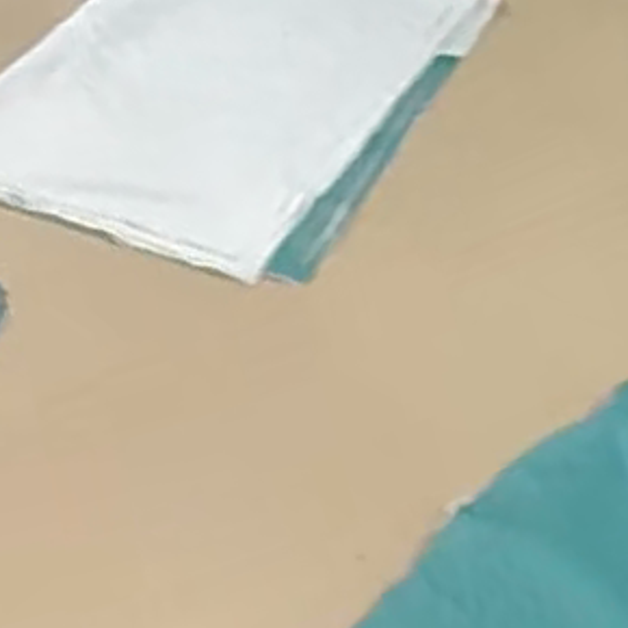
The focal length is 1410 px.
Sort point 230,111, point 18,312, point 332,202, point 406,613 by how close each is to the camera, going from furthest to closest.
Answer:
point 230,111
point 332,202
point 18,312
point 406,613

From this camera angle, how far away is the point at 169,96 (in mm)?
980

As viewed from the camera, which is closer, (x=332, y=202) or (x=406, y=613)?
(x=406, y=613)

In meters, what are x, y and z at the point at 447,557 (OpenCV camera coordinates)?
(0.060, 0.111, 0.652)

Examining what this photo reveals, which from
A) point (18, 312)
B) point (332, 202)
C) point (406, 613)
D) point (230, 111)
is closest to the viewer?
point (406, 613)

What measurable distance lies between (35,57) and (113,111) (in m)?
0.075

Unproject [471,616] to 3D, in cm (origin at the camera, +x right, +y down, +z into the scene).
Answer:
(6.8, 13.1, 62.6)

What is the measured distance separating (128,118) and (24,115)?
71 mm

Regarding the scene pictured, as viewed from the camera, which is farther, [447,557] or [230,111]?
[230,111]

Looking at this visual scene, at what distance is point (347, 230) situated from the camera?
0.861 m

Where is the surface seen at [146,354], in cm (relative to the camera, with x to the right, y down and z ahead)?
(-9.2, 2.2, 76.6)

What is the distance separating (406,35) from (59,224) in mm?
304

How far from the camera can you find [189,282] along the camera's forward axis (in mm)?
815

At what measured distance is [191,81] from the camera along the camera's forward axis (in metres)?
0.990

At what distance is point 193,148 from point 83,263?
0.134m

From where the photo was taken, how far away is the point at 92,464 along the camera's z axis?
0.703 m

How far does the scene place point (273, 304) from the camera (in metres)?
0.800

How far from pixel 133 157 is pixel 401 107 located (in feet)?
0.614

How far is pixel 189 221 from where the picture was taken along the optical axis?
859 millimetres

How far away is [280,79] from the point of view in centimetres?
98.7

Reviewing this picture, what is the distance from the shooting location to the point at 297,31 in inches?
40.68

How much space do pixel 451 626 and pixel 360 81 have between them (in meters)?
0.465

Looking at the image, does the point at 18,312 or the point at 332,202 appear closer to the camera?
the point at 18,312
